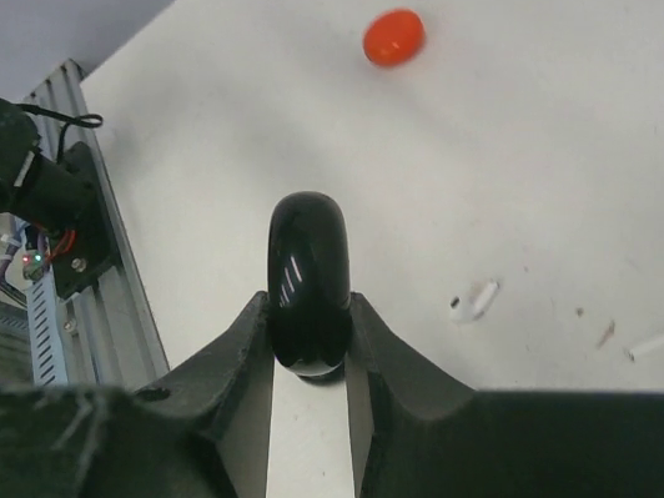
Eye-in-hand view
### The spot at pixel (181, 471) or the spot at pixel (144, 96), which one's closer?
the spot at pixel (181, 471)

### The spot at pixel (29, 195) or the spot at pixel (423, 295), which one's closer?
the spot at pixel (423, 295)

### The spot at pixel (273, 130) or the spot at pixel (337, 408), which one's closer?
the spot at pixel (337, 408)

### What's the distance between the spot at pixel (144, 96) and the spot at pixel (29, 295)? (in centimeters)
24.3 cm

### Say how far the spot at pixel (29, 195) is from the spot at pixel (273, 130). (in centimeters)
22.8 cm

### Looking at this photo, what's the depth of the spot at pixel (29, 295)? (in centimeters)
47.0 cm

